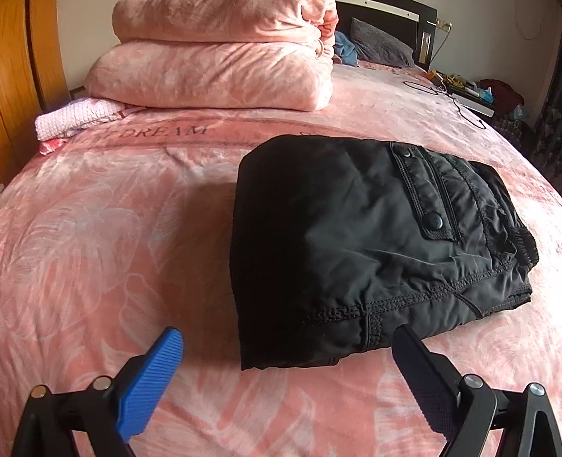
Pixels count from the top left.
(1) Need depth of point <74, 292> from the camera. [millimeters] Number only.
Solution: 211
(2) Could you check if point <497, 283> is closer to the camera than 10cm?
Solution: no
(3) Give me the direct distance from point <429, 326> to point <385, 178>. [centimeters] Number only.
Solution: 13.7
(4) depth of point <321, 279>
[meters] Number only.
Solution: 0.154
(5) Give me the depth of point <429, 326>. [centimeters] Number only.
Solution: 14.4
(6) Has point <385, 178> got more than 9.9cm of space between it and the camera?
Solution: yes
